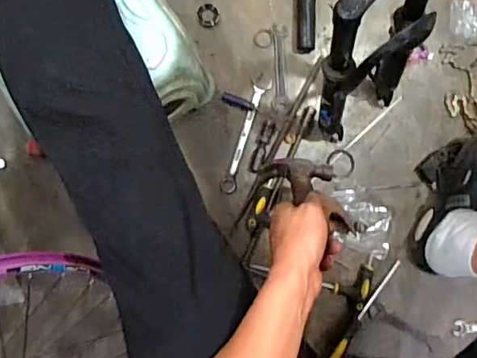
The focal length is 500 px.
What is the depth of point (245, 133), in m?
0.853
